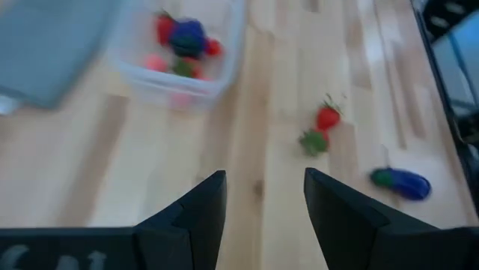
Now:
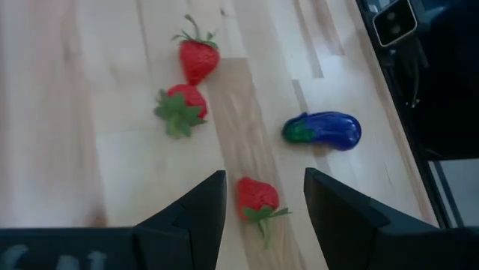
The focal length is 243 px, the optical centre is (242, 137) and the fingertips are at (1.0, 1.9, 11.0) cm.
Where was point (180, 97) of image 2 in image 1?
[316, 134]
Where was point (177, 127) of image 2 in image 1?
[309, 151]
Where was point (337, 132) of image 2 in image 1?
[411, 185]
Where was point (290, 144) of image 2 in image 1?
[375, 184]
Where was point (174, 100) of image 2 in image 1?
[315, 135]
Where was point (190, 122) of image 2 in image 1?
[318, 149]
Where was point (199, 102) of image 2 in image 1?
[326, 139]
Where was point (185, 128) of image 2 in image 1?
[313, 153]
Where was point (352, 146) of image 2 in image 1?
[421, 199]
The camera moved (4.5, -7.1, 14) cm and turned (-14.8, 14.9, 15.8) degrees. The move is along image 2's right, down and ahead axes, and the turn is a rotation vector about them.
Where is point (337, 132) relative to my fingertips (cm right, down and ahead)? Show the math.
Match in image 1: (411, 185)
Lens distortion: small
Without the rotation = (411, 185) rotated by (14.8, -14.9, -15.8) degrees = (329, 86)
Parallax in y = 86 - 132 = -46 px
Pixels from centre = 86 - 137 = -51 px
Depth = (focal length × move down - pixels from centre × move ahead) / parallax = (243 × (-7.1) - (-51) × 14) / (-46) = (-1725.3 - (-714)) / (-46) = -1011.3 / (-46) = 22.0 cm
Right of the camera = (x - centre x) × depth / focal length = (337 - 242) × 22.0 / 243 = 8.6 cm
Down from the camera = (y - centre y) × depth / focal length = (132 - 137) × 22.0 / 243 = -0.5 cm
From the fingertips = (right, down, depth) - fingertips = (8.6, -0.5, 22.0) - (1.0, 1.9, 11.0) = (7.6, -2.4, 11.0) cm
If I closed now, would that point be between the fingertips? no
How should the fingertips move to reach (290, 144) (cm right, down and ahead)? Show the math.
Match in image 1: (375, 184)
Lens distortion: small
Without the rotation = (375, 184) rotated by (14.8, -14.9, -15.8) degrees = (301, 94)
Parallax in y = 94 - 144 = -50 px
Pixels from centre = 94 - 137 = -43 px
Depth = (focal length × move down - pixels from centre × move ahead) / parallax = (243 × (-7.1) - (-43) × 14) / (-50) = (-1725.3 - (-602)) / (-50) = -1123.3 / (-50) = 22.5 cm
Right of the camera = (x - centre x) × depth / focal length = (290 - 242) × 22.5 / 243 = 4.4 cm
Down from the camera = (y - centre y) × depth / focal length = (144 - 137) × 22.5 / 243 = 0.6 cm
From the fingertips = (right, down, depth) - fingertips = (4.4, 0.6, 22.5) - (1.0, 1.9, 11.0) = (3.4, -1.3, 11.5) cm
If I closed now, would that point be between the fingertips? no
